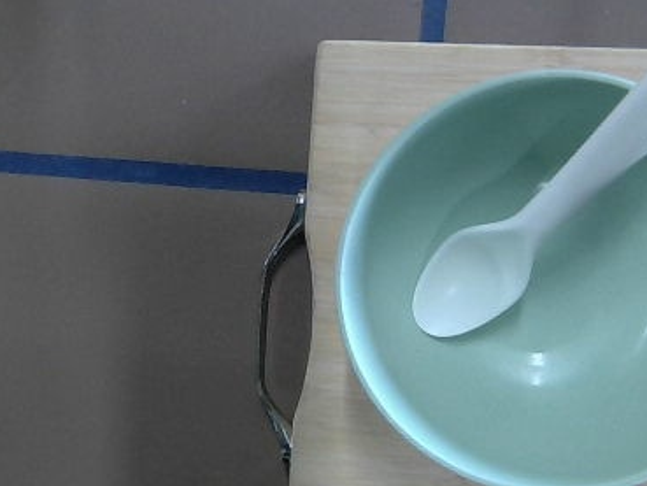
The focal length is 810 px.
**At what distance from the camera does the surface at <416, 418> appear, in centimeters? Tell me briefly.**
From the lens, the surface at <416, 418> is about 27.4 cm away.

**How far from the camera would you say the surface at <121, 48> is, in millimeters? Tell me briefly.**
The surface at <121, 48> is at a depth of 362 mm.

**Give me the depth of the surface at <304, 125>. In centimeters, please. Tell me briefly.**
The surface at <304, 125> appears at a camera distance of 35.3 cm.

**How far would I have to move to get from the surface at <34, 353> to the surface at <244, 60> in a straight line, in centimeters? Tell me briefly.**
The 3D distance between the surface at <34, 353> and the surface at <244, 60> comes to 16.3 cm.

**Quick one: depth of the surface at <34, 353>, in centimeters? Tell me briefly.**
The surface at <34, 353> sits 36.8 cm from the camera.

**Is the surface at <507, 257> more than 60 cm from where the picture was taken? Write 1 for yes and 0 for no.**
0

